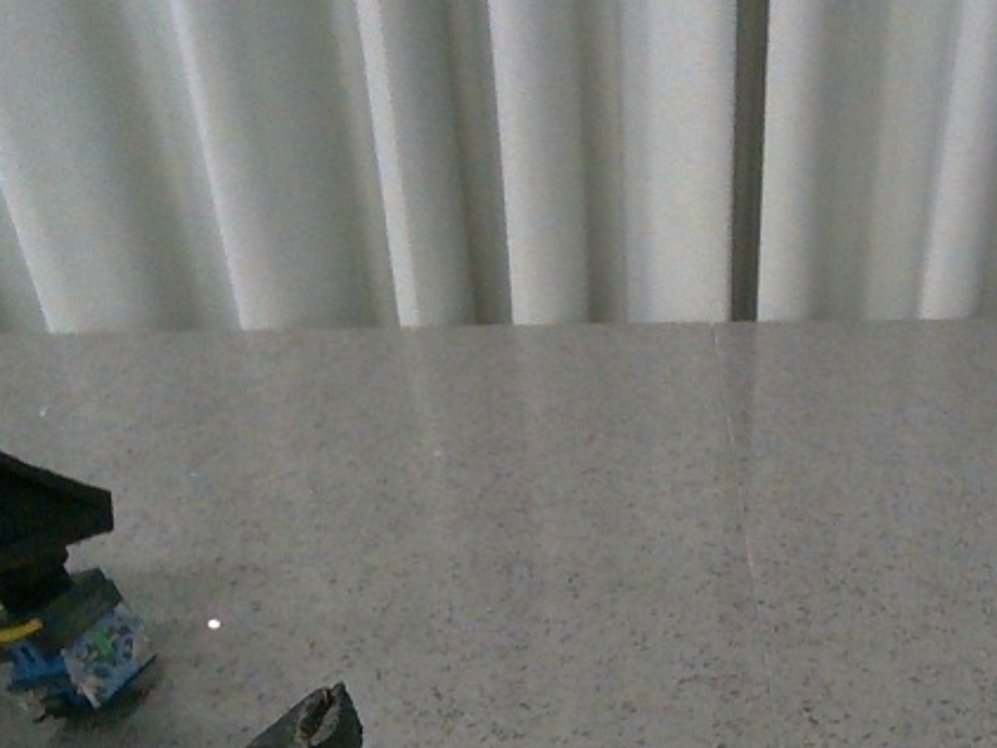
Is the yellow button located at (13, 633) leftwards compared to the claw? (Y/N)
Y.

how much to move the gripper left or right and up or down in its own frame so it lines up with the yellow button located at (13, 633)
Left 8.1 in and down 4.6 in.

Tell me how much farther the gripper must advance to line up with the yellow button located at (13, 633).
About 6.3 in.

